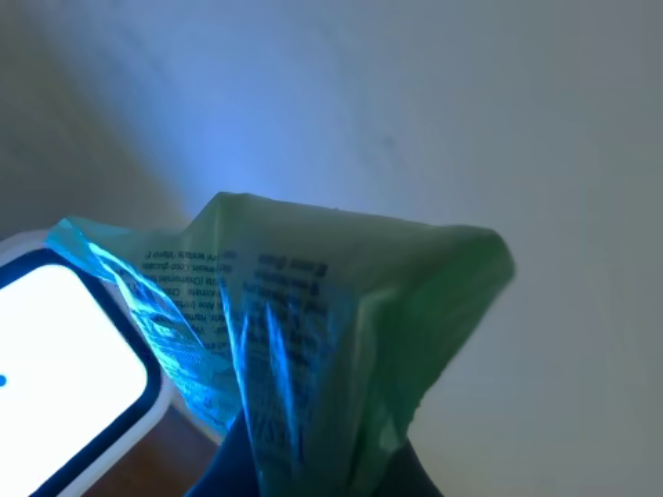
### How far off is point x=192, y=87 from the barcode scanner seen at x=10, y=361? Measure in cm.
About 11.1 centimetres, straight-line.

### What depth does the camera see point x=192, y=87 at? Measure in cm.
Depth: 15.0 centimetres.

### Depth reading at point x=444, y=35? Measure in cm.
Looks like 12.4 centimetres.

